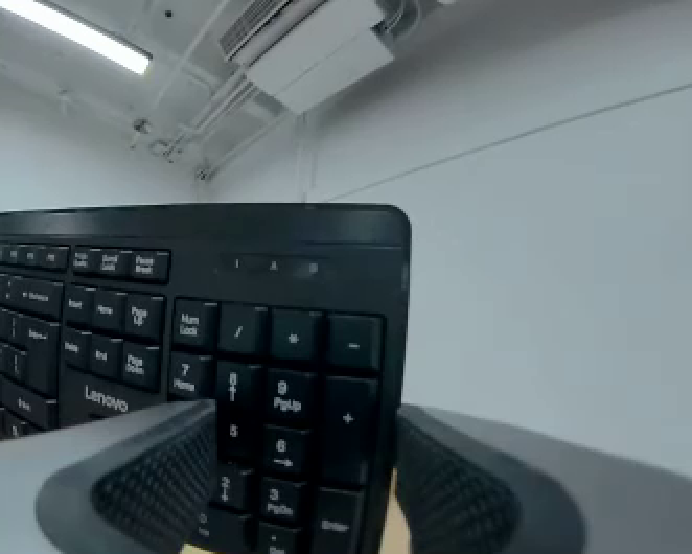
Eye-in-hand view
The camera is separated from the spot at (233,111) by 238 centimetres.
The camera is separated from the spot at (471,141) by 140 centimetres.
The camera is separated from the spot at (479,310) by 121 centimetres.
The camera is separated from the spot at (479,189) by 133 centimetres.
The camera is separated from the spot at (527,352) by 107 centimetres.
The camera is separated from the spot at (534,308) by 109 centimetres.
